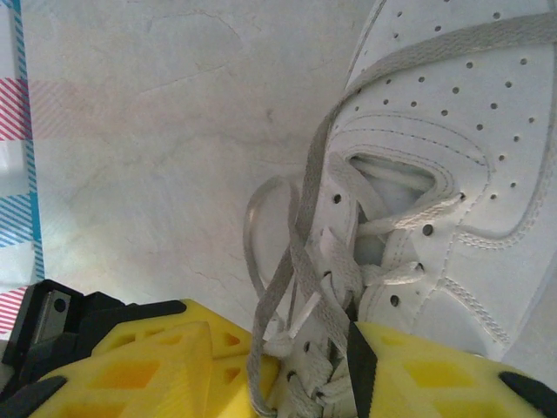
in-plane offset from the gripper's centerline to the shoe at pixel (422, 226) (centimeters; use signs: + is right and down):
(4.7, -1.9)
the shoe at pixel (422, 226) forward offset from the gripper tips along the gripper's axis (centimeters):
3.0
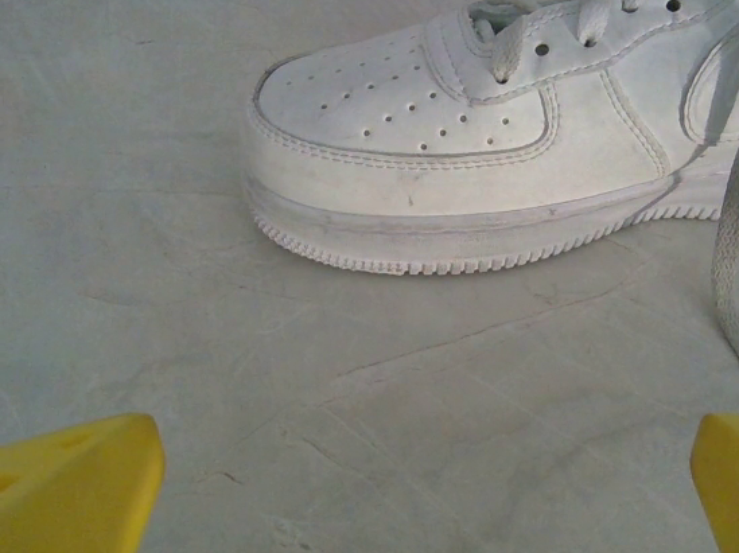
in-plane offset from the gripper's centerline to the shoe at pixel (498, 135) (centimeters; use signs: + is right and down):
(2.1, -3.4)
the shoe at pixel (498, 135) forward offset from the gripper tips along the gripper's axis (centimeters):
8.4
